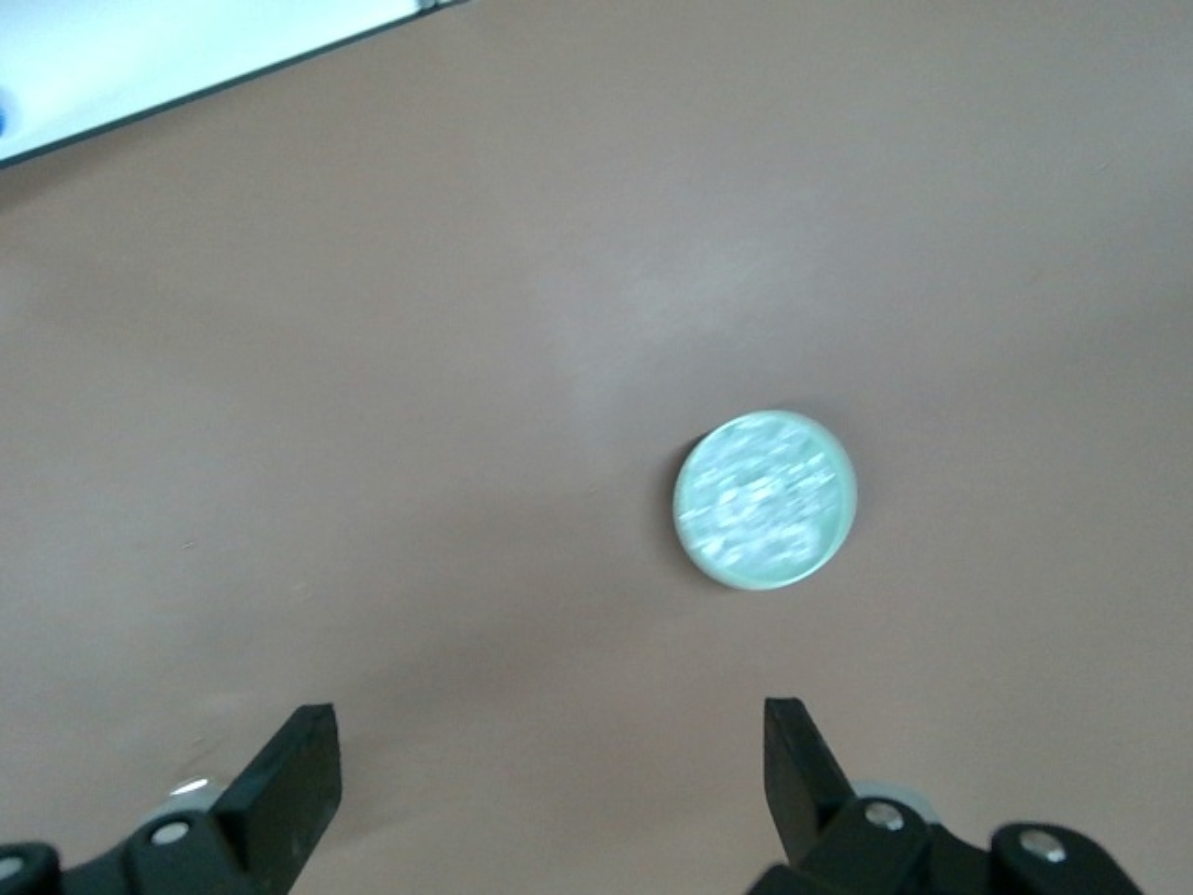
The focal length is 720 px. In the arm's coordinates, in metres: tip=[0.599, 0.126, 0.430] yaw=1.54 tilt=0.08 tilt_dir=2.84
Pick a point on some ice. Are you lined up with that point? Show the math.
Ice: at (767, 493)
Spot straight below the gripper: (572, 500)
Offset right in the image ~ 0.153 m
Offset up in the image ~ 0.007 m
Image right, in the arm's axes = (cos(yaw), sin(yaw)) = (cos(1.54), sin(1.54)) = (0.031, 1.000)
Image up, in the arm's axes = (-sin(yaw), cos(yaw)) = (-1.000, 0.031)
Move = offset right * image right + offset up * image up = 0.153 * (0.031, 1.000) + 0.007 * (-1.000, 0.031) = (-0.002, 0.153) m
New position = tip + move = (0.599, 0.126) + (-0.002, 0.153) = (0.597, 0.279) m
Length of the move = sqrt((-0.002)**2 + 0.153**2) = 0.153 m
Lined up (within 0.02 m)? 0.153 >= 0.02, so no
